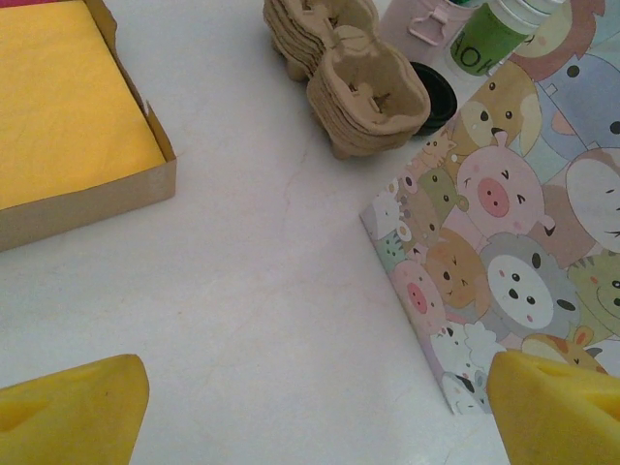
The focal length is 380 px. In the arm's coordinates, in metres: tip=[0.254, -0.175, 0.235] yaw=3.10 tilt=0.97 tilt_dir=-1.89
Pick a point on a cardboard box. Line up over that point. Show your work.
Cardboard box: at (26, 223)
Where the gripper would land: (209, 406)
Error right in the image ≈ -0.137 m
Error up in the image ≈ 0.109 m
Image right, in the arm's axes = (cos(yaw), sin(yaw)) = (cos(3.10), sin(3.10)) = (-0.999, 0.042)
Image up, in the arm's axes = (-sin(yaw), cos(yaw)) = (-0.042, -0.999)
Move = error right × image right + error up × image up = -0.137 × (-0.999, 0.042) + 0.109 × (-0.042, -0.999) = (0.132, -0.115) m
New position = tip + move = (0.254, -0.175) + (0.132, -0.115) = (0.386, -0.290) m
Distance to move = √(0.132² + (-0.115)²) = 0.175 m
Lined up before moving (within 0.02 m)? 0.175 ≥ 0.02, so no
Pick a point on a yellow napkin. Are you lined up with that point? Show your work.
Yellow napkin: at (76, 133)
Where the gripper would land: (209, 406)
Error right in the image ≈ -0.130 m
Error up in the image ≈ 0.199 m
Image right, in the arm's axes = (cos(yaw), sin(yaw)) = (cos(3.10), sin(3.10)) = (-0.999, 0.042)
Image up, in the arm's axes = (-sin(yaw), cos(yaw)) = (-0.042, -0.999)
Move = error right × image right + error up × image up = -0.130 × (-0.999, 0.042) + 0.199 × (-0.042, -0.999) = (0.122, -0.204) m
New position = tip + move = (0.254, -0.175) + (0.122, -0.204) = (0.376, -0.379) m
Distance to move = √(0.122² + (-0.204)²) = 0.238 m
Lined up (within 0.02 m)? 0.238 ≥ 0.02, so no
